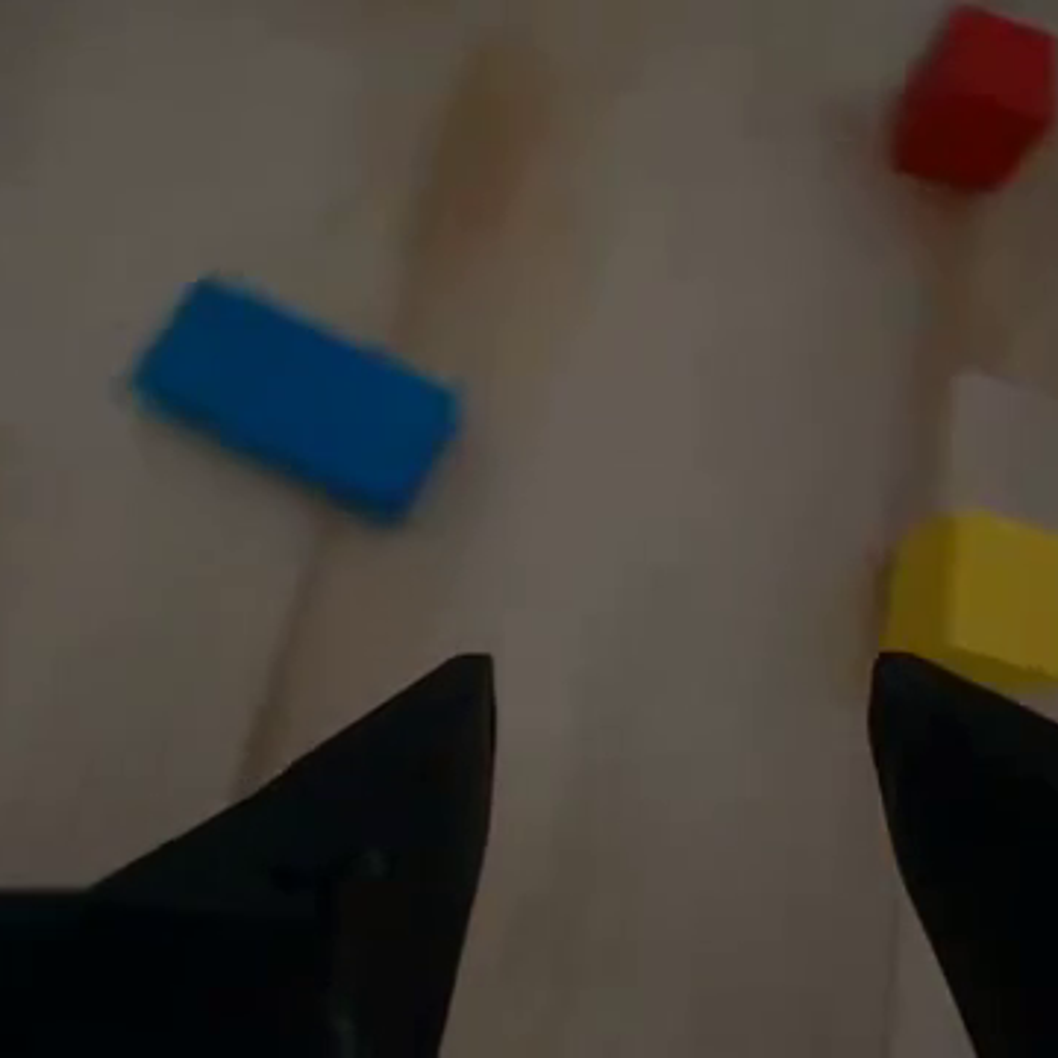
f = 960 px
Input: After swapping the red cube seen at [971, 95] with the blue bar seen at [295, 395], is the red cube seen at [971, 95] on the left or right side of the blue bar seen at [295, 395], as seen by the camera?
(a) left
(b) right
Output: (a) left
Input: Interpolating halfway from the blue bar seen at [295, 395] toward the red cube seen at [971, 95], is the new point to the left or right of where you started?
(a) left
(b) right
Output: (b) right
